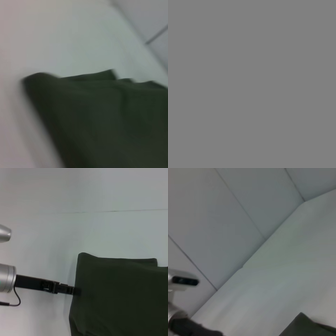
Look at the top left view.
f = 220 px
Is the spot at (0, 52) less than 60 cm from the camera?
Yes

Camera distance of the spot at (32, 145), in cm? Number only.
21.2

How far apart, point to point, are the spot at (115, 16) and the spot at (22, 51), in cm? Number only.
42.0

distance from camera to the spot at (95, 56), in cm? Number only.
40.5

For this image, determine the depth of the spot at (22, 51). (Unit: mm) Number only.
279

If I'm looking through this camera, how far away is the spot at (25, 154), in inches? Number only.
8.0

